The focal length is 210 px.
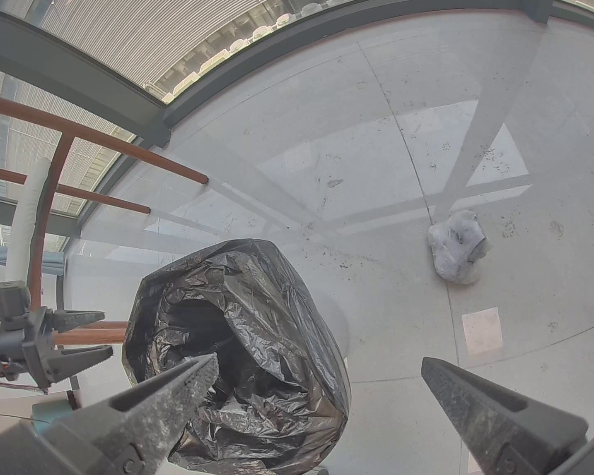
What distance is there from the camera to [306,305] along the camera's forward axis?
17.1 cm

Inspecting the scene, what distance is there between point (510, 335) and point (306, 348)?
1.222 ft

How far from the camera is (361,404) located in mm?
324

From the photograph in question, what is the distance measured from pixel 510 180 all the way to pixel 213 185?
709 mm

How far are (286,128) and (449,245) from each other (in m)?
0.461

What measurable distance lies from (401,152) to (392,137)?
40mm

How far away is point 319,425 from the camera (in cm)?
12.4

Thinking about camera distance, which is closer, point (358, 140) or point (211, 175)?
point (358, 140)

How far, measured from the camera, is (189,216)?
2.075 ft

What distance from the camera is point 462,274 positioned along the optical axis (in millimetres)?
264

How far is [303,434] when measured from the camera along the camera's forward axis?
12.6 centimetres

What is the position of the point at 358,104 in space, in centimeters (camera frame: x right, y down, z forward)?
(13.7, -31.5, 44.8)

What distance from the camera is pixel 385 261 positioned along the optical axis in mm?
362

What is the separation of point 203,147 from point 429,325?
0.791 metres

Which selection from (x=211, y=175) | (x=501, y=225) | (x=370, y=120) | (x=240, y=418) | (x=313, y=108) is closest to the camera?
(x=240, y=418)

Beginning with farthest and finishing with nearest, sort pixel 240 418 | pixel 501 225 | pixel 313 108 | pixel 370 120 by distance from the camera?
pixel 313 108
pixel 370 120
pixel 501 225
pixel 240 418

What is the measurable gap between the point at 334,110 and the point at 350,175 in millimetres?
186

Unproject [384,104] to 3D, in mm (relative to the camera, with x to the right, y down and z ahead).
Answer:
(188, -304, 419)

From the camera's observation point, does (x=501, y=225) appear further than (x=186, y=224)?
No

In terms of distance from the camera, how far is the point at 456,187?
32.5 centimetres

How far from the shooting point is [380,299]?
1.156 feet

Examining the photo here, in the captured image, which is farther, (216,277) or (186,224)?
(186,224)

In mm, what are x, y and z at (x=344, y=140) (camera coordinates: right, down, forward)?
(99, -213, 445)
